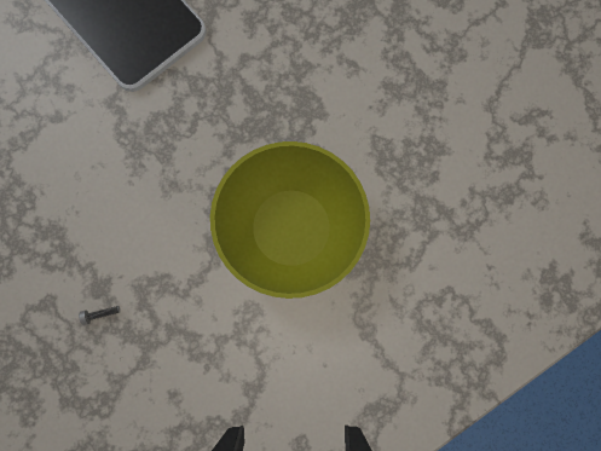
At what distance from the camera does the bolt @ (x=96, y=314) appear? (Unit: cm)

Approximately 36.6 cm.

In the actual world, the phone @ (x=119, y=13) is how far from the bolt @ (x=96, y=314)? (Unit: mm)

I get 209 mm.

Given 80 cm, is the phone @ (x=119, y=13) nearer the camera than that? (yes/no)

yes

